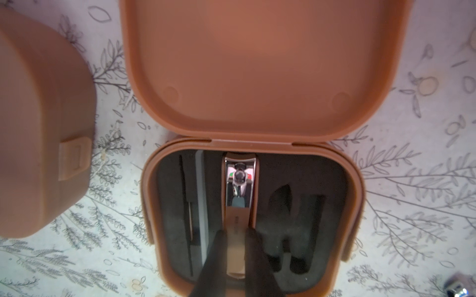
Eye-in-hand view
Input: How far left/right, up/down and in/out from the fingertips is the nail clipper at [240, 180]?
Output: right 0.1 inches / up 1.4 inches / forward 0.2 inches
